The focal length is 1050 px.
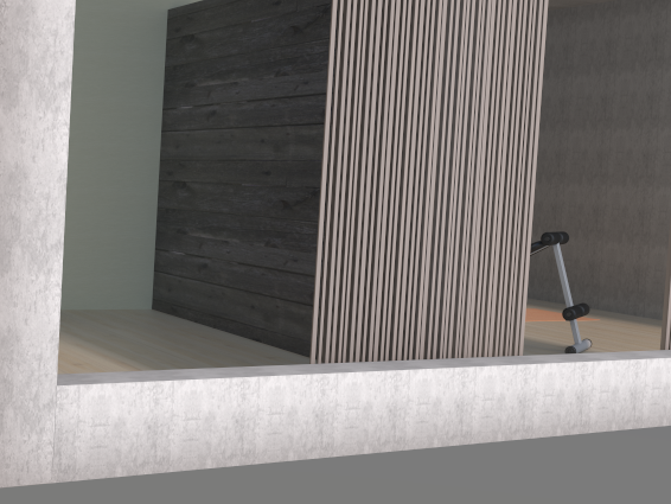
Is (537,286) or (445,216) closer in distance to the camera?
(445,216)

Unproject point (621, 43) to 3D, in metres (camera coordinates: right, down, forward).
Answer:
(2.52, -1.85, 9.56)

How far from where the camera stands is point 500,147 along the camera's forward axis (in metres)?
4.50

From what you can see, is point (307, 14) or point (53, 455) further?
point (307, 14)

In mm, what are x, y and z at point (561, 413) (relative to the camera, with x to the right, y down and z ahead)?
(944, 677, 4538)

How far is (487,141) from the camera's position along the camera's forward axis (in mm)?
4475

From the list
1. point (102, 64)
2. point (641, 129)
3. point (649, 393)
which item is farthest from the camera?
point (641, 129)

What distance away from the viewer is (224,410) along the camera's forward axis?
3.60m

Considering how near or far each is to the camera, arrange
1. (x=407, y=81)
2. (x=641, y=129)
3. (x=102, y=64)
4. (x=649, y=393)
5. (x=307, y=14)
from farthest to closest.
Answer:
1. (x=641, y=129)
2. (x=102, y=64)
3. (x=307, y=14)
4. (x=649, y=393)
5. (x=407, y=81)

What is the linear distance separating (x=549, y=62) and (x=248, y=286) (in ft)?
16.6

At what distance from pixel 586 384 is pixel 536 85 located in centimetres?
129

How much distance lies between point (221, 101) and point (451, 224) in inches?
109

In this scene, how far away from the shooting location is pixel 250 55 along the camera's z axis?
6.41m

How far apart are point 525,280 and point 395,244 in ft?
2.42

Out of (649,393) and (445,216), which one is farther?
(649,393)

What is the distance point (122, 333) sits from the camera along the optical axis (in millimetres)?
6207

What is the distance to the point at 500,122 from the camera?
4.49 m

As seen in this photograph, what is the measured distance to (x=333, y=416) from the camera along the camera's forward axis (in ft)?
12.7

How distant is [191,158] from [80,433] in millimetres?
3932

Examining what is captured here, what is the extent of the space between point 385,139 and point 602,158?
5.99 meters

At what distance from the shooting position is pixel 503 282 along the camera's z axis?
4603 millimetres

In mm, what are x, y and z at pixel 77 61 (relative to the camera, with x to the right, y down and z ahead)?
(-1755, -1303, 7035)

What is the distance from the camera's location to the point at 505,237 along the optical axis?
14.9 ft
